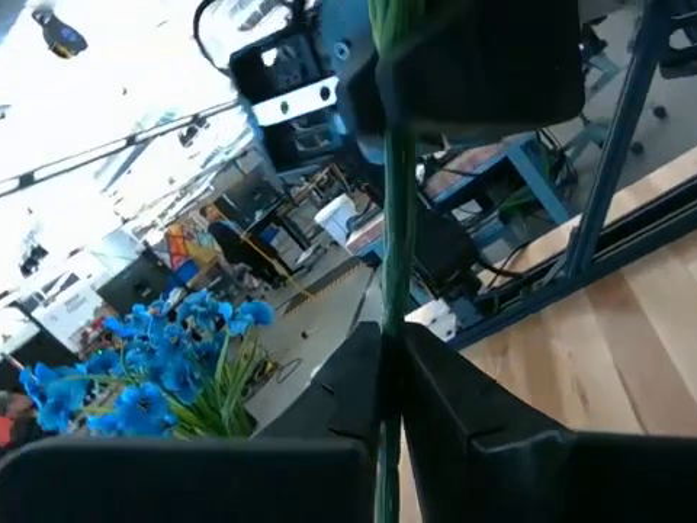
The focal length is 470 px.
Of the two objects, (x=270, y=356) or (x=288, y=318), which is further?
(x=288, y=318)

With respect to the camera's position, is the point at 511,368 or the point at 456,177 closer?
the point at 511,368

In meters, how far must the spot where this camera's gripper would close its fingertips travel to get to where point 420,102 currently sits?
0.055

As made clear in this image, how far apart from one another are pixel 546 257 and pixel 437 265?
0.178 meters

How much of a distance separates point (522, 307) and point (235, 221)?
4691mm

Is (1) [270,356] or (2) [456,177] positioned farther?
(1) [270,356]

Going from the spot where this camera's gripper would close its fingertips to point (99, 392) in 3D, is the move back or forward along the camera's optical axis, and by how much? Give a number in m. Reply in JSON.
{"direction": "forward", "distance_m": 0.255}

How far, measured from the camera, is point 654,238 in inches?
20.85

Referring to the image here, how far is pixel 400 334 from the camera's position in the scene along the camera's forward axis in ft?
0.316

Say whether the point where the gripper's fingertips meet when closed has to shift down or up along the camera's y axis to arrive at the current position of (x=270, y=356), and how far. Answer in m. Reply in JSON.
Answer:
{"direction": "down", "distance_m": 0.915}

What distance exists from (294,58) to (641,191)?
624 millimetres

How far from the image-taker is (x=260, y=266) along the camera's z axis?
5.123 metres

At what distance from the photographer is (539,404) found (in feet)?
1.520

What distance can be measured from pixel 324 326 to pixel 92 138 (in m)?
2.616

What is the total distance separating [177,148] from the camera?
194.46 inches

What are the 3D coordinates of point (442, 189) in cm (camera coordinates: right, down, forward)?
(35.8, -27.5, 180.5)

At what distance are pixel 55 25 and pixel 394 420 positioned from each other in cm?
373.4

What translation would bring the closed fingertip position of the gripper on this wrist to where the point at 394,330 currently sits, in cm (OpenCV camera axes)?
(-0.1, -0.6, -1.2)

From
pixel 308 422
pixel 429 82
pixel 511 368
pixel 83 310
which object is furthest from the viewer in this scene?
pixel 83 310

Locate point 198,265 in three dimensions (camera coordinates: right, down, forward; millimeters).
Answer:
(-1517, 37, 4752)

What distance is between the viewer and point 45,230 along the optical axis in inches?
166.03

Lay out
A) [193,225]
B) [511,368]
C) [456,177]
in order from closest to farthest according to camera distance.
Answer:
[511,368] → [456,177] → [193,225]

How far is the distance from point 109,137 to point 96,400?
450.2cm

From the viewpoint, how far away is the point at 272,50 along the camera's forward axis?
7.60 inches

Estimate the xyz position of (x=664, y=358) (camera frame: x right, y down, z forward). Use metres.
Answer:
(0.276, 0.084, 0.406)

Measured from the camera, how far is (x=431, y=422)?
7.3 cm

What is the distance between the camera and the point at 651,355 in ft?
1.374
